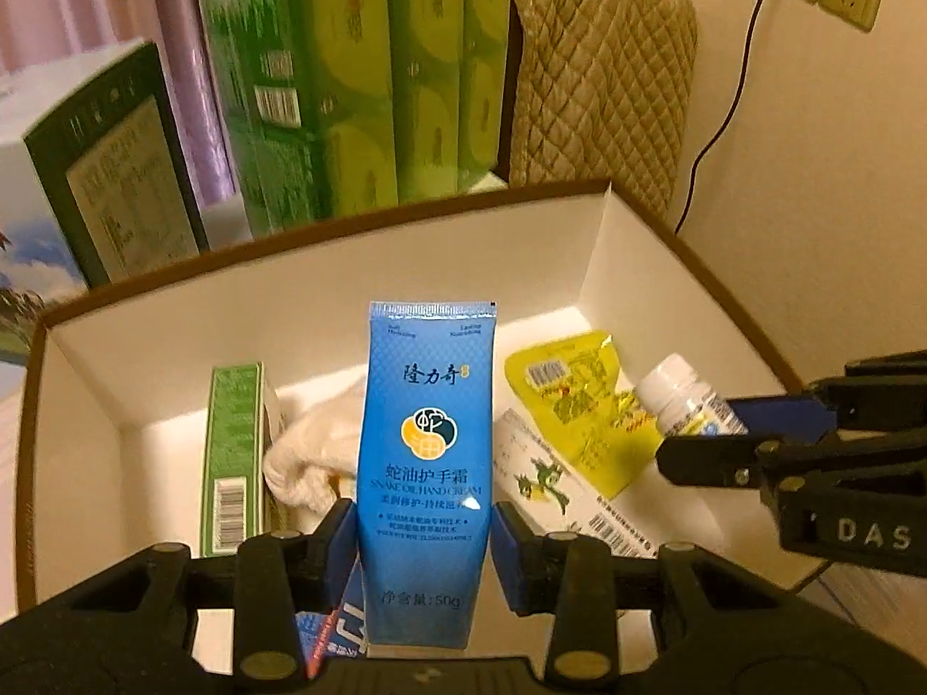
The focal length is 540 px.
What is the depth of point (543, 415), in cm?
31.5
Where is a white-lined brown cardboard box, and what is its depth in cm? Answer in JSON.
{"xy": [326, 287], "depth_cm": 28.1}
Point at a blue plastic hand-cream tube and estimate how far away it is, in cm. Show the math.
Location: (425, 445)
Endpoints: (421, 645), (428, 303)
Span in the image = √((428 − 421)² + (645 − 303)²) = 342 px
Actual span ≈ 9.6 cm
Distance from the camera = focal length × actual span / span in the image = 540 × 9.6 / 342 = 15.2 cm
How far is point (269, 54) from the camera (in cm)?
24.3
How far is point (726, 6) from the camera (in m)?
0.51
